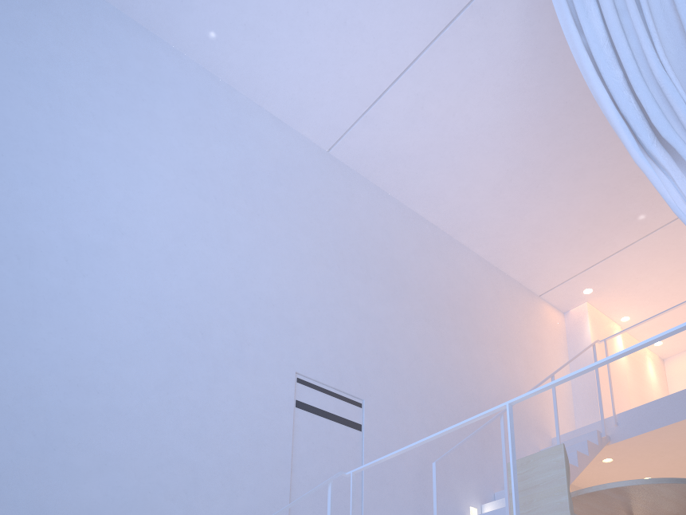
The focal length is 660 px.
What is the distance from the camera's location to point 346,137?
11.7ft

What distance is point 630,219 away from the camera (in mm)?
3915

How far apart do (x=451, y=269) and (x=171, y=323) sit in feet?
6.13

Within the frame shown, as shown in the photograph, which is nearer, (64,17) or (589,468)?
(64,17)

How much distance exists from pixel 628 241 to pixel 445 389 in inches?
58.8

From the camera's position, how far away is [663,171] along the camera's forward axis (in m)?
1.89

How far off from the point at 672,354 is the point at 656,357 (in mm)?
128

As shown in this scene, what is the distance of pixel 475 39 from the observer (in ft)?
10.5

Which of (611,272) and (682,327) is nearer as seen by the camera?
(682,327)

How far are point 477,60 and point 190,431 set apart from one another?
2.00m

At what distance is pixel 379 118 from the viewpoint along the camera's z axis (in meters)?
3.48

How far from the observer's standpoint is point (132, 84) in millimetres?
2994

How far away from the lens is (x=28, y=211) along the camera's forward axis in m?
2.39

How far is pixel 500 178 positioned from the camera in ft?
12.2

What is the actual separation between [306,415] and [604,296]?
257 cm

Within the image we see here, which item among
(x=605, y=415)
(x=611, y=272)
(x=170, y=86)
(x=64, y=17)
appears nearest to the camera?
(x=64, y=17)

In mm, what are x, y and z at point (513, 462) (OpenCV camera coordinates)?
(439, 498, 1618)

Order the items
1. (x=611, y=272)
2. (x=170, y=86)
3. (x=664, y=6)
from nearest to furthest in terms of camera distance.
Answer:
(x=664, y=6) → (x=170, y=86) → (x=611, y=272)

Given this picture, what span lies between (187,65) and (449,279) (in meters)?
1.62

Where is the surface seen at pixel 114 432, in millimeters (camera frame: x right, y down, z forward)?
(-755, 546, 2127)

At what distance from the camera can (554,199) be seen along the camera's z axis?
3.82m

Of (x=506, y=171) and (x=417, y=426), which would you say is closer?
(x=417, y=426)

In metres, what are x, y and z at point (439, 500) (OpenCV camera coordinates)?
(0.46, 1.09, 2.93)
